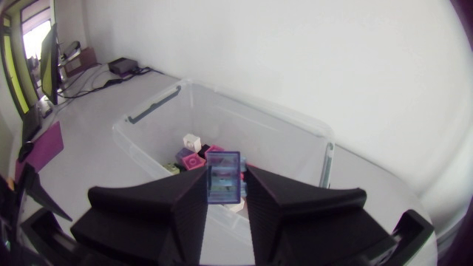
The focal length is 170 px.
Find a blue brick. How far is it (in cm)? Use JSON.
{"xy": [225, 174], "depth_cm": 10.1}
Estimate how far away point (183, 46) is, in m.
0.60
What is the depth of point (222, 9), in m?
0.43
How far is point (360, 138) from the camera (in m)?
0.39
